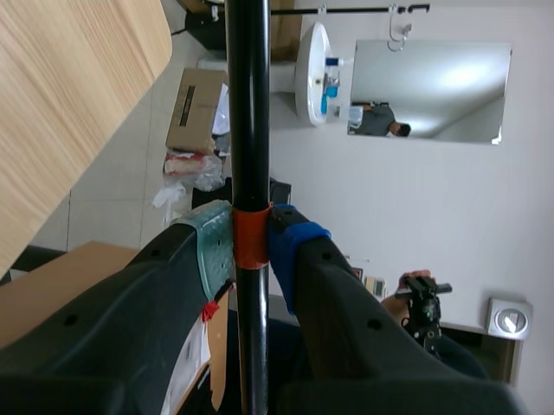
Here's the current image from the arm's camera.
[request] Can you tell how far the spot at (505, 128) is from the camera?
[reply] About 2.0 meters.
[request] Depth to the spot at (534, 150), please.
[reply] About 2.0 meters.
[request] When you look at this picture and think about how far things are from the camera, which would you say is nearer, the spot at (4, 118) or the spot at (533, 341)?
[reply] The spot at (4, 118).
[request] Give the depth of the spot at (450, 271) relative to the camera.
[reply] About 2.1 meters.
